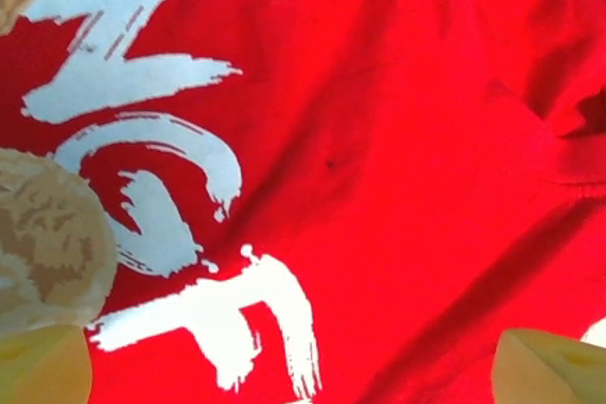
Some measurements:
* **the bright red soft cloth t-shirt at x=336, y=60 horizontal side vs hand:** right
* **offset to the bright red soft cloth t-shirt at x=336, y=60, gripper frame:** right 1.4 cm, up 2.1 cm, forward 10.3 cm
